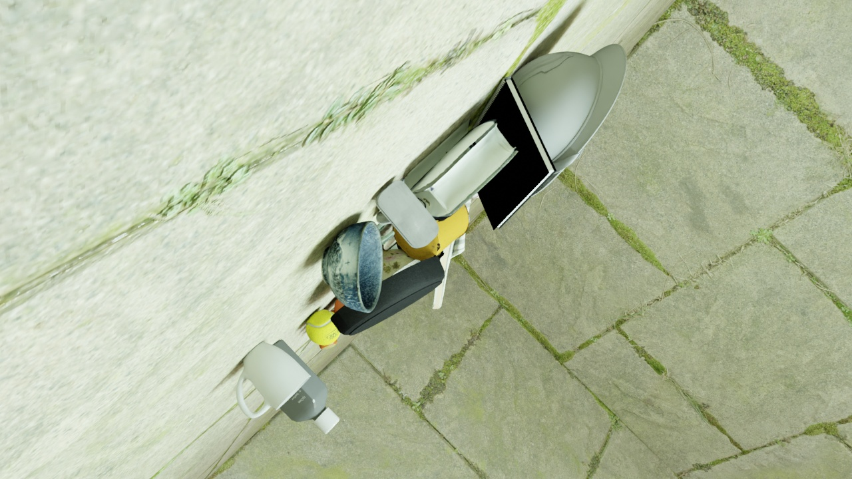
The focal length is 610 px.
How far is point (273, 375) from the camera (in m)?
0.90
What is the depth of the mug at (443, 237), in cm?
103.8
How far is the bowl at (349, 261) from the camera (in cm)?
76.7
